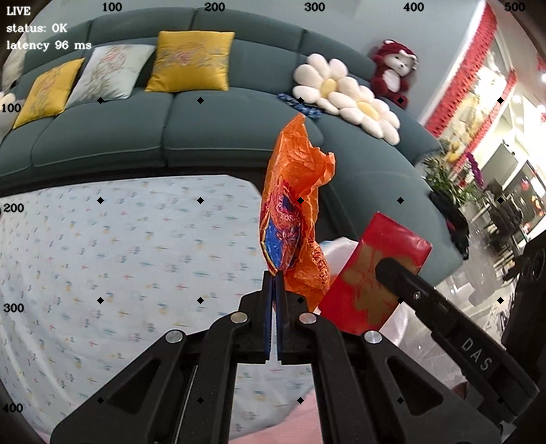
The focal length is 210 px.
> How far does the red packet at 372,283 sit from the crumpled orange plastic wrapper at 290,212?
7.9 cm
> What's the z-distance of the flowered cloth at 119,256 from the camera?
28.6 cm
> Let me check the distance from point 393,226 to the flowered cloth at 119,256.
38.7 cm
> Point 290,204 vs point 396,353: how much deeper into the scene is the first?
8.7 cm
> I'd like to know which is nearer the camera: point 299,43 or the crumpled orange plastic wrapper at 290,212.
the crumpled orange plastic wrapper at 290,212
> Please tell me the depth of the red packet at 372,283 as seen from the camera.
13.6 cm
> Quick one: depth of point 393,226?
13.8 cm
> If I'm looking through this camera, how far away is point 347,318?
14.3 cm
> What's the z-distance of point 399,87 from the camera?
129.1 cm
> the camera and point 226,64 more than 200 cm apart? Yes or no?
no
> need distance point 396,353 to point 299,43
155.4 cm
